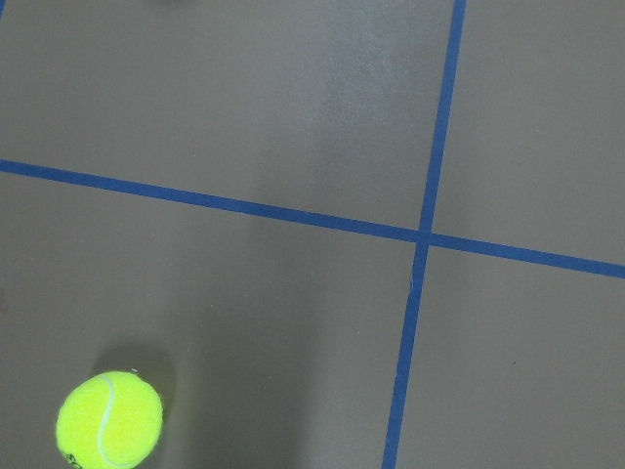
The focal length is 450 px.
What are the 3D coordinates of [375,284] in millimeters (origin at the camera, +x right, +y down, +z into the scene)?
(50, 41, 360)

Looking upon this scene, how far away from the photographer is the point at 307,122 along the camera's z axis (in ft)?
1.24

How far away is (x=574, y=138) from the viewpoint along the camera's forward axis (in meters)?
0.37

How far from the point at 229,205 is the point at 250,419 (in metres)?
0.17

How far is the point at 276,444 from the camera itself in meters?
0.35

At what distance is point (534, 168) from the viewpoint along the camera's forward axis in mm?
367

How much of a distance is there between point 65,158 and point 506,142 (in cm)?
36.8

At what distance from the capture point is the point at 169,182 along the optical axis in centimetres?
37.5

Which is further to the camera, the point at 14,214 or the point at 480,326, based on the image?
the point at 14,214

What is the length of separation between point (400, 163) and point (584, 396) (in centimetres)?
22.9

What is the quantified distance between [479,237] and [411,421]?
15.3 centimetres

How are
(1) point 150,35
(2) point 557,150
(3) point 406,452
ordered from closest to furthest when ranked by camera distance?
(3) point 406,452 → (2) point 557,150 → (1) point 150,35

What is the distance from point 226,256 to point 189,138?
10.5 cm

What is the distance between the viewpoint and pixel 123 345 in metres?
0.36

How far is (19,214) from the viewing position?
376 mm

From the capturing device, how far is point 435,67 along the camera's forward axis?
38.0 cm

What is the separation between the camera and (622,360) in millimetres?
347

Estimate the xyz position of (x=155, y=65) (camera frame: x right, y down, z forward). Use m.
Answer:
(-0.135, -0.144, 0.388)

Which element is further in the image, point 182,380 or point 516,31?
point 516,31

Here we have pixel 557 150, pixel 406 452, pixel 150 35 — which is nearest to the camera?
pixel 406 452

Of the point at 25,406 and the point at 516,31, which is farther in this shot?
the point at 516,31

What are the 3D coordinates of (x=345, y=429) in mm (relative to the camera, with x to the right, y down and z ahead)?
(25, 152, 347)

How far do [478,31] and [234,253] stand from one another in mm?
278
